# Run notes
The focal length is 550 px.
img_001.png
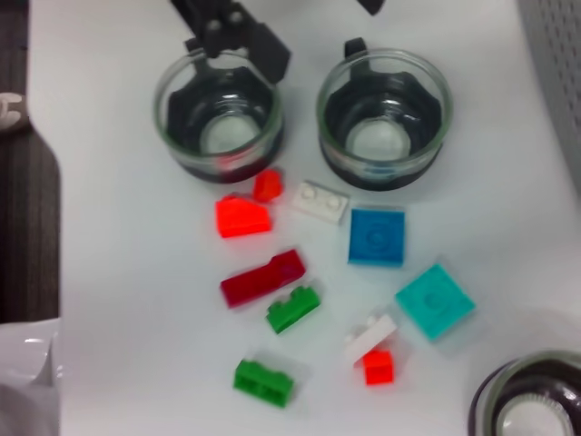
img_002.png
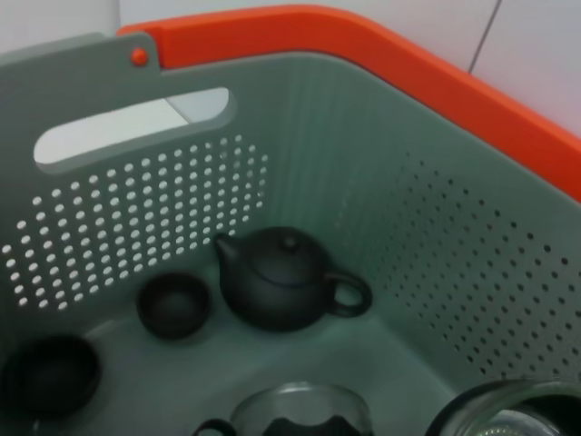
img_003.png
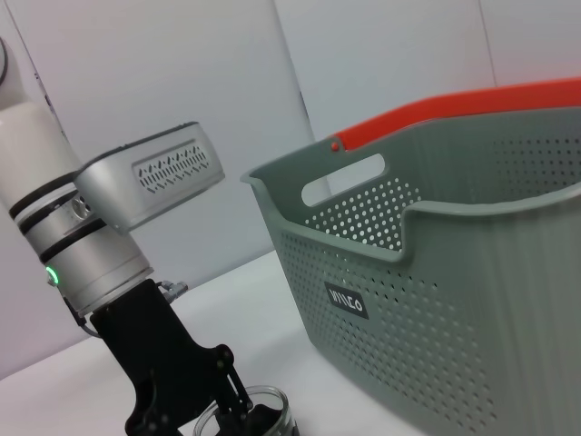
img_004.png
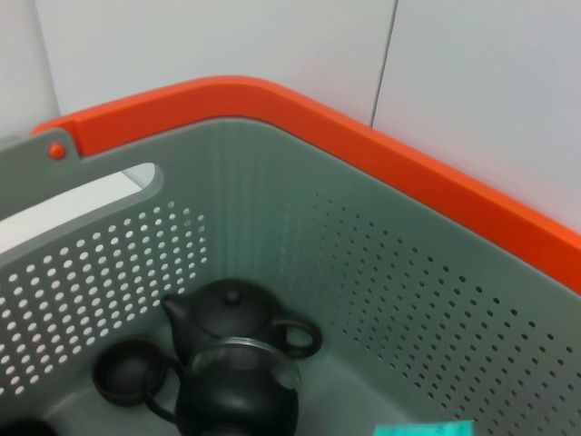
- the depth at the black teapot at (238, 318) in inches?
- 14.9 inches
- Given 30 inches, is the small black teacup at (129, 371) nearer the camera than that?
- yes
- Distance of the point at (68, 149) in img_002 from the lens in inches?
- 19.1 inches
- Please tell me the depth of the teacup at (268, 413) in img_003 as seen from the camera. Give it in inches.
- 16.3 inches
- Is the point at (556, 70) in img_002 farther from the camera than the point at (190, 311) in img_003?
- no
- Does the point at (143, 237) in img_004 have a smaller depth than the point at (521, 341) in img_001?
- no
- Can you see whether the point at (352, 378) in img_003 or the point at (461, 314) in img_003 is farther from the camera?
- the point at (352, 378) in img_003
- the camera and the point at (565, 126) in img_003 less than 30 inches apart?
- yes
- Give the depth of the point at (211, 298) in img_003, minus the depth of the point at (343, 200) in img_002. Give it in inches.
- 17.2 inches
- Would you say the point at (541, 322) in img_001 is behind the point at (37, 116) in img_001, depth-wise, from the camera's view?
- no
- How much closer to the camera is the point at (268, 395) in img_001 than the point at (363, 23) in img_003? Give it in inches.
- 16.5 inches
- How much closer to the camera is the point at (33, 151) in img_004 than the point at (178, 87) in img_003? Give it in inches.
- 22.4 inches
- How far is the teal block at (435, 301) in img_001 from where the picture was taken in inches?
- 12.2 inches
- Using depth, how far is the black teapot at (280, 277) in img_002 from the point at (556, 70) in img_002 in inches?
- 7.8 inches
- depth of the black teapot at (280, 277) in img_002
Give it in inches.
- 14.1 inches
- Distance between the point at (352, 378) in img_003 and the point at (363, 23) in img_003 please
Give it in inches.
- 18.2 inches
